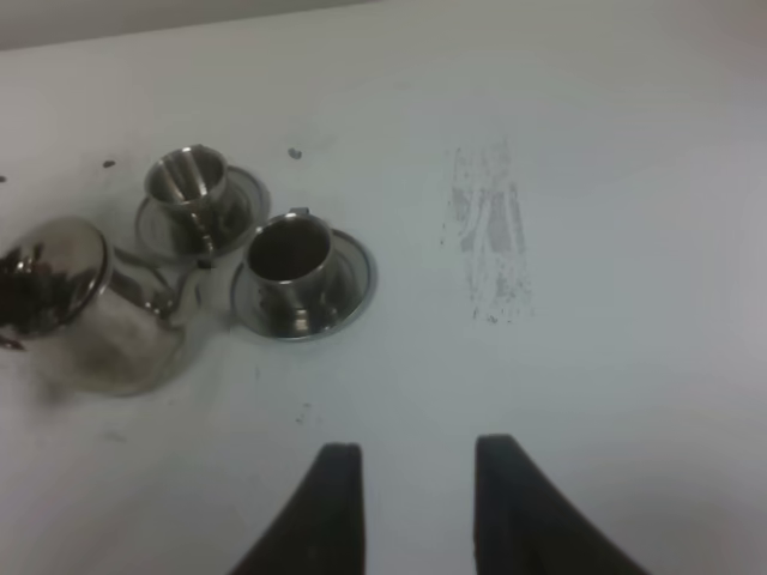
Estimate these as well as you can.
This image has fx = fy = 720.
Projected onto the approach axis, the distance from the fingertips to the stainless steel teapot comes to 257 mm.
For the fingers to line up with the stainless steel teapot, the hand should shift 156 mm to the left.
